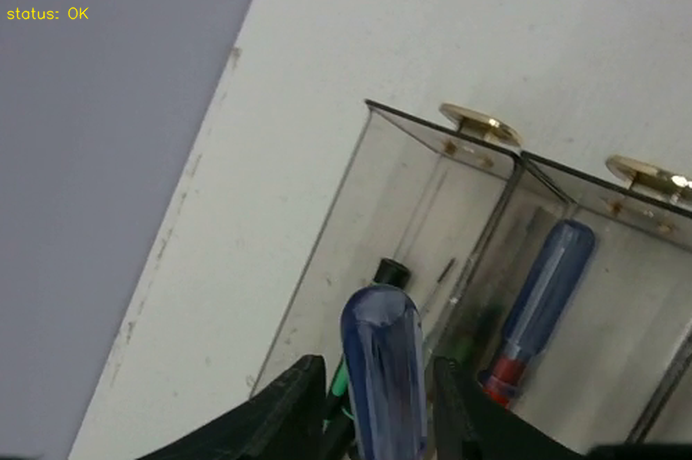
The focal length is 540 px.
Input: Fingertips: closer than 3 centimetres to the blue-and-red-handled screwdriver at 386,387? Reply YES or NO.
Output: YES.
